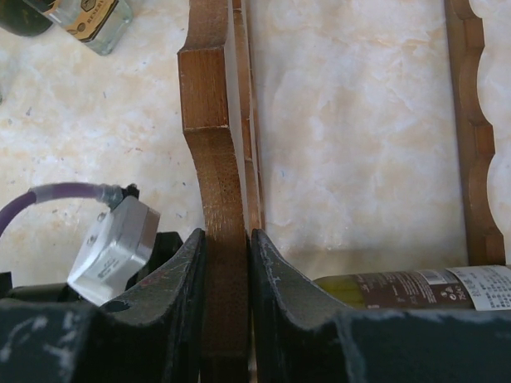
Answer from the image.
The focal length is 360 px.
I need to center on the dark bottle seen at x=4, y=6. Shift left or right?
Left
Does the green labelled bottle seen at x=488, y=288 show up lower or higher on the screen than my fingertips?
Lower
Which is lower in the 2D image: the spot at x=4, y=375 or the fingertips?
The spot at x=4, y=375
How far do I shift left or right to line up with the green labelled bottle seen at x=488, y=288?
Right: 0.184 m
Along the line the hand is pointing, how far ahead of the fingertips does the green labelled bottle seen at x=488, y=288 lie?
About 0.029 m
